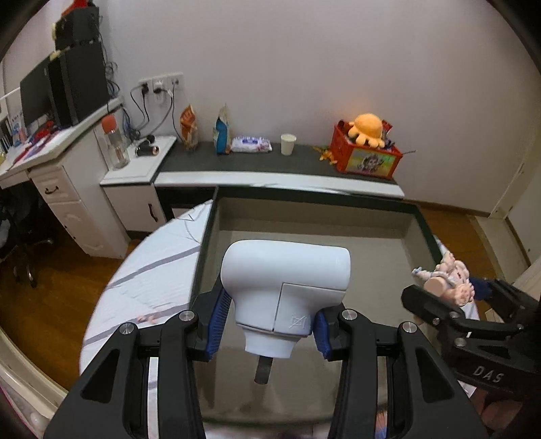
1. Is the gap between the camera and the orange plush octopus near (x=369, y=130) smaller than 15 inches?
No.
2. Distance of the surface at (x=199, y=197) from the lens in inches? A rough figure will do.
Roughly 33 inches.
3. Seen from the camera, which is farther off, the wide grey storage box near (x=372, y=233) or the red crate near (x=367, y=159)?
The red crate.
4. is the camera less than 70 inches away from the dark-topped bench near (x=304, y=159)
Yes.
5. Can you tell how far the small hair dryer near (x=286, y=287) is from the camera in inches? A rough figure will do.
Roughly 3 inches.
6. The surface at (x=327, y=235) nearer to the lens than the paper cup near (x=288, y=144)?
Yes.
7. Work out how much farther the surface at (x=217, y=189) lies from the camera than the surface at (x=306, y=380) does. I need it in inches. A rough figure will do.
Roughly 3 inches.
